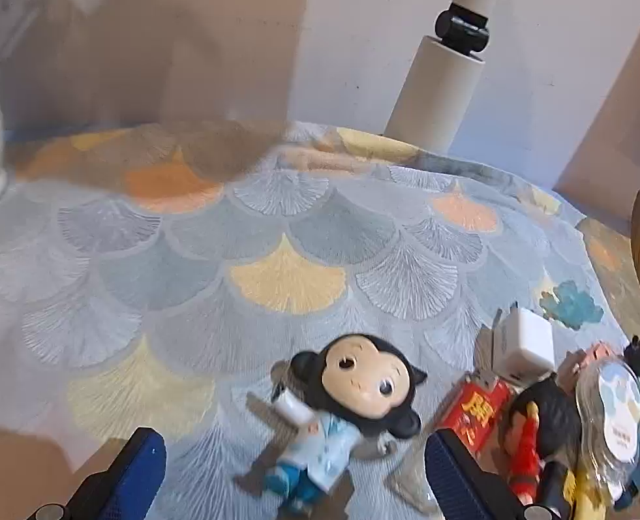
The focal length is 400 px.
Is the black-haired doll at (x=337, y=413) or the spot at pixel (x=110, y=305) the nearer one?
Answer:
black-haired doll at (x=337, y=413)
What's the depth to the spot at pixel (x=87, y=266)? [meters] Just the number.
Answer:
0.165
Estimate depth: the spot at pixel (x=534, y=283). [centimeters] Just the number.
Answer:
23.8
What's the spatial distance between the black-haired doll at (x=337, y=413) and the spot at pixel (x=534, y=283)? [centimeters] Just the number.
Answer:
18.2
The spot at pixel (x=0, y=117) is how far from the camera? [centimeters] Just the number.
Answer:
17.5
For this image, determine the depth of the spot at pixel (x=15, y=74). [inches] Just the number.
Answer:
9.3
